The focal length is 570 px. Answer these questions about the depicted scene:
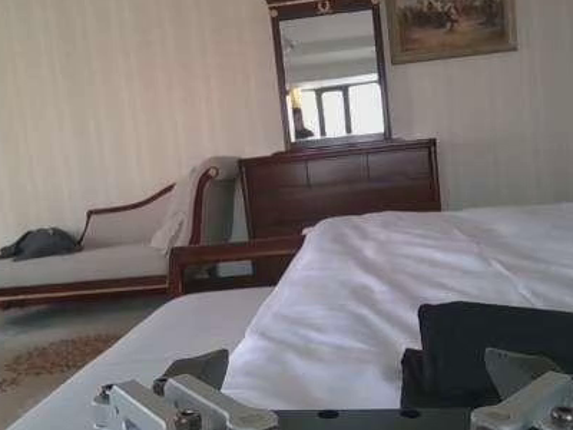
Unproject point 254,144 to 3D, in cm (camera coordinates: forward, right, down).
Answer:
(385.7, -20.9, -47.6)

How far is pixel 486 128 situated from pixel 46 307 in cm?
320.0

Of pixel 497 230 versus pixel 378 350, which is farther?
pixel 497 230

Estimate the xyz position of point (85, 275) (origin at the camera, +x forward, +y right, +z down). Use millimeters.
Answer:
(3327, -1151, 353)

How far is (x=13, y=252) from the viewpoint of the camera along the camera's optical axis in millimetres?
3806

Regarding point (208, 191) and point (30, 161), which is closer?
point (208, 191)

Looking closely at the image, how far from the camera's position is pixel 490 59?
3.590 metres

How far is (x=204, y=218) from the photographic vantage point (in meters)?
3.225

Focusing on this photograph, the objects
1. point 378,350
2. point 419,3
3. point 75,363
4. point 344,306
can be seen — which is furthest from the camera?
point 419,3

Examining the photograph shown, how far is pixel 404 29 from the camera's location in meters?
3.636

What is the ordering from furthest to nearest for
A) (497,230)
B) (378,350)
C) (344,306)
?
1. (497,230)
2. (344,306)
3. (378,350)

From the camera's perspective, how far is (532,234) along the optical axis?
1.176 m

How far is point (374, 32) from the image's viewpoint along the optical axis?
3.635 metres

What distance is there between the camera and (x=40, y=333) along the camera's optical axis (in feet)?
10.949

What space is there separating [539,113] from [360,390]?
140.38 inches

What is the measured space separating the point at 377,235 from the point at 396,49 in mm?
2564

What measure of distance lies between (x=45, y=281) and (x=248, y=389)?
10.378 ft

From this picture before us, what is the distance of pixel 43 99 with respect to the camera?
4024 mm

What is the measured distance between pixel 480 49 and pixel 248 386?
3545 millimetres

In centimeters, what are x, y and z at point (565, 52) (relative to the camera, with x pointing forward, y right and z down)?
(351.9, 179.2, -104.7)

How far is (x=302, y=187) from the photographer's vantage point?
3.364m

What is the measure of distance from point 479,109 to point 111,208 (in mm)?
2564

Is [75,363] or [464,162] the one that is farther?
[464,162]
